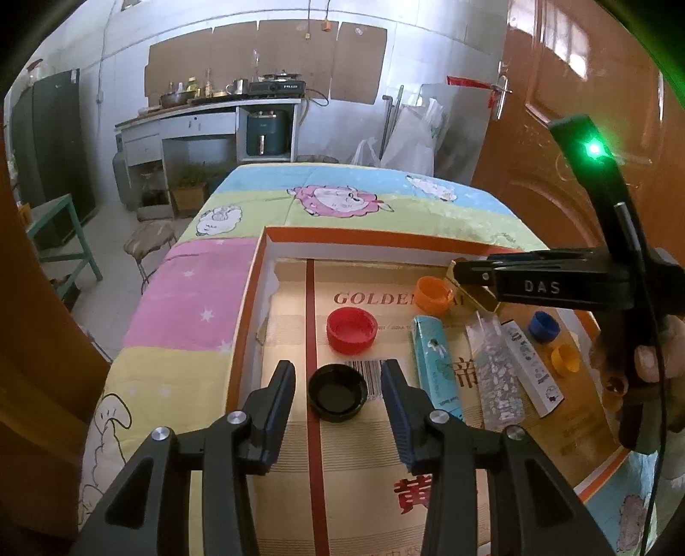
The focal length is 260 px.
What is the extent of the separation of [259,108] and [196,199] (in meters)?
0.69

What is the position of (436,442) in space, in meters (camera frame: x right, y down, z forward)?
(0.030, 0.045, 0.070)

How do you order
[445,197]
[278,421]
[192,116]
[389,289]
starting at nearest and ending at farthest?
[278,421] → [389,289] → [445,197] → [192,116]

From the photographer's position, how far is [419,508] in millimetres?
94

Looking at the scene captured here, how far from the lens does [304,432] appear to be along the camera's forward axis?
4.71 inches

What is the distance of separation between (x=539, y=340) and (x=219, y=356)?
24.5 cm

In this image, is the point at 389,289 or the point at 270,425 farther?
the point at 389,289

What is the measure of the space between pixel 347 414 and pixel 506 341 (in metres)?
0.12

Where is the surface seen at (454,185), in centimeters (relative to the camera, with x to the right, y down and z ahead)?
(23.1, -23.0, 46.2)

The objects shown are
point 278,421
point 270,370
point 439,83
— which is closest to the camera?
point 278,421

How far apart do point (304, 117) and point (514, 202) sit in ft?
4.85

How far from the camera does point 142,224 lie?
1.41 metres

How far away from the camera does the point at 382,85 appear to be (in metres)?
1.41

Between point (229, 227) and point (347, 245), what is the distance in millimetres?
130

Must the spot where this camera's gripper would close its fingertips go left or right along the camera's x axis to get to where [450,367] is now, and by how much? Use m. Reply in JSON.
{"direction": "right", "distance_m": 0.065}

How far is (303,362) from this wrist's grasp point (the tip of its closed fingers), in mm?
28

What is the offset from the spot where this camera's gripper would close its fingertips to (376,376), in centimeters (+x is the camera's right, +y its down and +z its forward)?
(2.1, 1.0, 1.6)

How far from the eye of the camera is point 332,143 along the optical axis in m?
1.65

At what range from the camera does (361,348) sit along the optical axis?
0.500 ft

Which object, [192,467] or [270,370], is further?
[270,370]

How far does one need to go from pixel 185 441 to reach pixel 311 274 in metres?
0.16

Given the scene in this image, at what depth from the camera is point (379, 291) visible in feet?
0.66

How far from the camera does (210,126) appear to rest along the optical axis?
1.10 metres

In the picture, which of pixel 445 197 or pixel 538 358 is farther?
pixel 445 197

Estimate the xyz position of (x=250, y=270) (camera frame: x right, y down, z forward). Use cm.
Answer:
(-5.5, -1.8, 15.4)

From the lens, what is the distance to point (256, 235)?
0.24 meters

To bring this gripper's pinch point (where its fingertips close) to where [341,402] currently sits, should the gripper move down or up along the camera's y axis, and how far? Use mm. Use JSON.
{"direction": "down", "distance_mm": 19}
